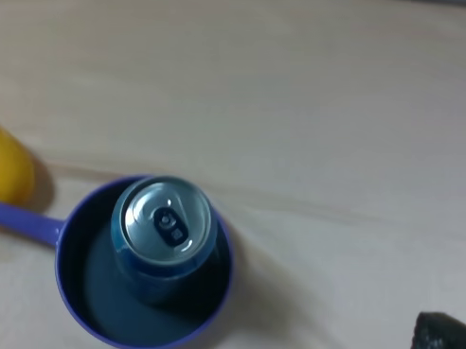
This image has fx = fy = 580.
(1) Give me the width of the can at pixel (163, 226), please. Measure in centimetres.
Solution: 6.5 cm wide.
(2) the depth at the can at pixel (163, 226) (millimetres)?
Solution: The camera is 339 mm from the can at pixel (163, 226).
